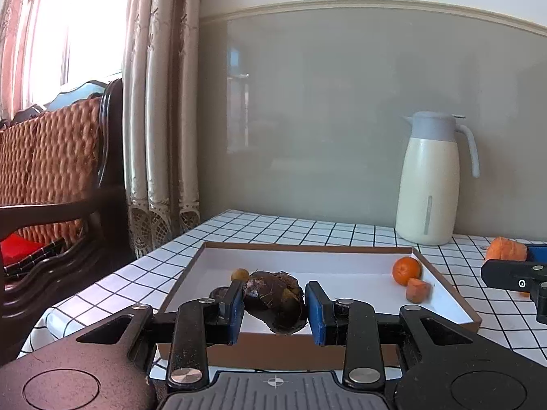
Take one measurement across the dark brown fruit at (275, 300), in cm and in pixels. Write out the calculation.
Physical span ≈ 2.9 cm
Endpoints: (275, 273), (275, 333)
Span in pixels = 333 - 273 = 60 px
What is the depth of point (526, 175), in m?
0.563
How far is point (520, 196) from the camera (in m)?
0.580
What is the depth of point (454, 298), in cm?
31.0
